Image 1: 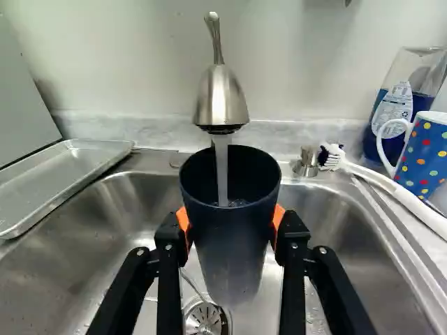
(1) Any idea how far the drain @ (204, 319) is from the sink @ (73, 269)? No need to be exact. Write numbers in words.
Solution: two hundred sixty-six millimetres
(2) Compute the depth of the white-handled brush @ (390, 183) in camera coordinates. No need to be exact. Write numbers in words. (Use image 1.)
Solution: two hundred ninety-one millimetres
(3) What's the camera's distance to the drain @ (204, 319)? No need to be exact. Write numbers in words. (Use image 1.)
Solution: three hundred twenty-two millimetres
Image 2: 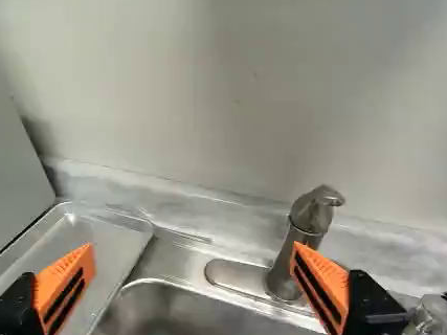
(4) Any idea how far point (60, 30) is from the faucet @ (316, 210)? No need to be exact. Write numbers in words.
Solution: four hundred thirty-four millimetres
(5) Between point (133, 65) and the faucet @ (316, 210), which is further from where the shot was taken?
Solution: point (133, 65)
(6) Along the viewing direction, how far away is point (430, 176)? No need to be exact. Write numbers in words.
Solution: three hundred sixty-four millimetres
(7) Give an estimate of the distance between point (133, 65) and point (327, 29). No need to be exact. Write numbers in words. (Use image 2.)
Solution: two hundred fifty-one millimetres
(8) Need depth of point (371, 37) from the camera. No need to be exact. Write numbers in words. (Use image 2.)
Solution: three hundred millimetres
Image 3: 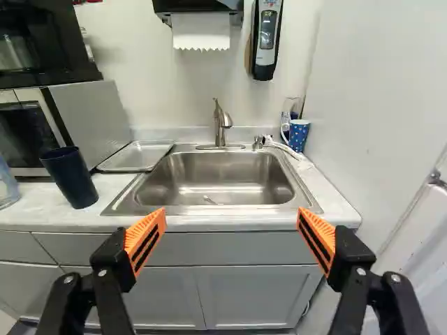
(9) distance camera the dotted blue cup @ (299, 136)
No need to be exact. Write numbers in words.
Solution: seven hundred thirteen millimetres
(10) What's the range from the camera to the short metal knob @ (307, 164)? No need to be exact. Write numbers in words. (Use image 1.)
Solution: three hundred forty-five millimetres
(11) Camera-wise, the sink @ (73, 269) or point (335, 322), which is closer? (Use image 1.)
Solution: point (335, 322)
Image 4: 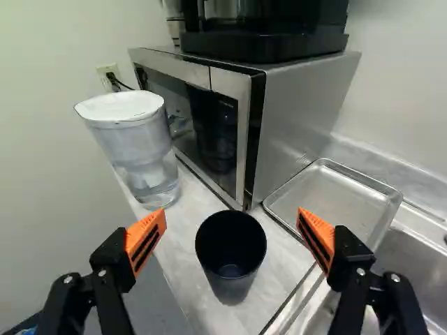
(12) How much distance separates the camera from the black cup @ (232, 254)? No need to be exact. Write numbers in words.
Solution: three hundred seven millimetres
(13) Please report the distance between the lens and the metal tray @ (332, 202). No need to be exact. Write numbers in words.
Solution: four hundred forty-two millimetres
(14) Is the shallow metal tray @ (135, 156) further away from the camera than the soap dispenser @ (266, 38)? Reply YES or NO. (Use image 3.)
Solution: YES
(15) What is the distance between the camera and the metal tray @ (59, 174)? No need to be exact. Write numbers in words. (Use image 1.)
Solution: three hundred sixty-four millimetres
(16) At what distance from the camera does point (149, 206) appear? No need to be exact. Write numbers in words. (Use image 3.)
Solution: four hundred seventy-four millimetres
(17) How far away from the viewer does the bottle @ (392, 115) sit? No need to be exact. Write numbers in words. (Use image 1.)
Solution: two hundred ninety-seven millimetres
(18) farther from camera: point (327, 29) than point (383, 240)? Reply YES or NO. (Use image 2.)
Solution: NO
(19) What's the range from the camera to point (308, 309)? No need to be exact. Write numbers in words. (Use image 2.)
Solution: three hundred sixty-five millimetres
